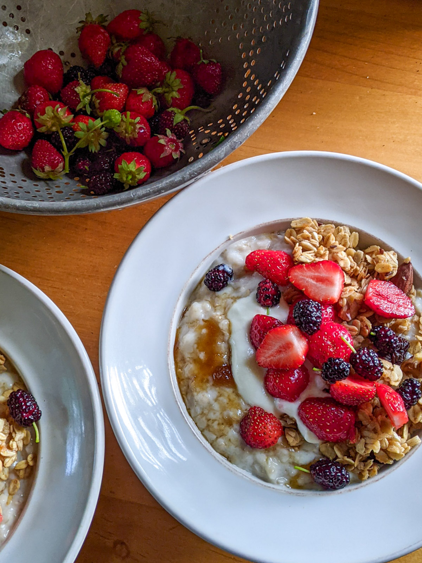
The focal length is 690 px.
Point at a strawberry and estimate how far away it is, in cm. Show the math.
Position in the image: (328, 419)
Opposite edges: (299, 405), (355, 433)
Size in pixels = √((355 - 299)² + (433 - 405)²) = 63 px
Physical size ≈ 3.7 cm
Depth = focal length × physical size / size in pixels = 690 × 3.7 / 63 = 40.5 cm
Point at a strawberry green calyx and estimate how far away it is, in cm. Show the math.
Position in the image: (53, 119)
Opposite edges: (36, 129), (72, 115)
Size in pixels = √((72 - 36)² + (129 - 115)²) = 39 px
Physical size ≈ 2.3 cm
Depth = focal length × physical size / size in pixels = 690 × 2.3 / 39 = 40.7 cm
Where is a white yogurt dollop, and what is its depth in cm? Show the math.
Position in the image: (255, 373)
Opposite edges: (233, 304), (309, 442)
Size in pixels = √((309 - 233)² + (442 - 304)²) = 158 px
Physical size ≈ 9.6 cm
Depth = focal length × physical size / size in pixels = 690 × 9.6 / 158 = 41.9 cm
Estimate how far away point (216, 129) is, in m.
0.421
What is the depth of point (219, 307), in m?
0.430
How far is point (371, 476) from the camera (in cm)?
41.0
